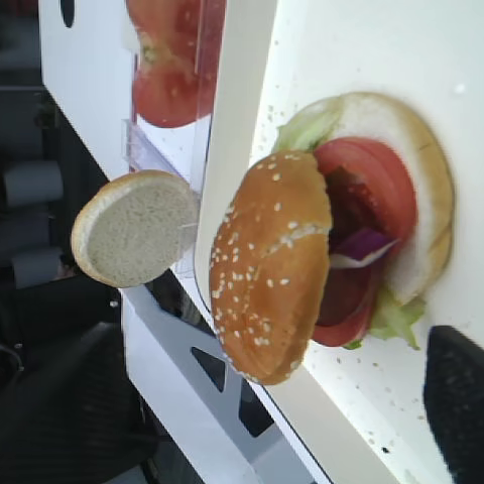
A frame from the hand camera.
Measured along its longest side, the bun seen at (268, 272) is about 8.2 cm.
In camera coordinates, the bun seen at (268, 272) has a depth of 15.5 cm.
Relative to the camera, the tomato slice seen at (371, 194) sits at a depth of 18.0 cm.
